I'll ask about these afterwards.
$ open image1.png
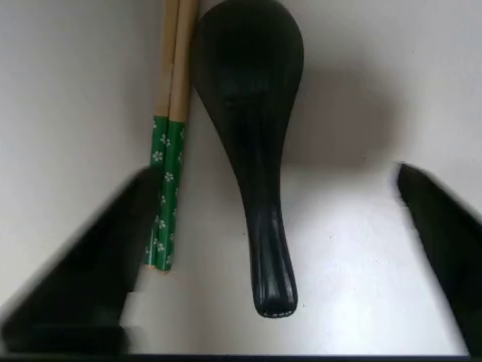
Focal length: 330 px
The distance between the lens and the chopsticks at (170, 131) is 6 inches.
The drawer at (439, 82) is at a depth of 6 inches.
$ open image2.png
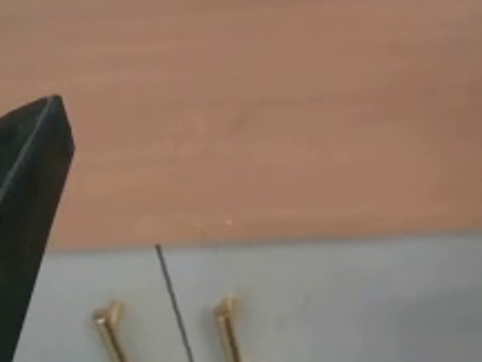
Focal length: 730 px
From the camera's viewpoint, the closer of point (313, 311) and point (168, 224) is point (168, 224).
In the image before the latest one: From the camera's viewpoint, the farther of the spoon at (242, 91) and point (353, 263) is point (353, 263).
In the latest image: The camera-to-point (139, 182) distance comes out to 18 inches.
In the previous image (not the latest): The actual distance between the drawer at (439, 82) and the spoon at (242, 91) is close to 4 inches.
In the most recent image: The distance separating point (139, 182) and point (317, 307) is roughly 6 inches.
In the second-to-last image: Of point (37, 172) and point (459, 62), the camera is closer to point (459, 62).
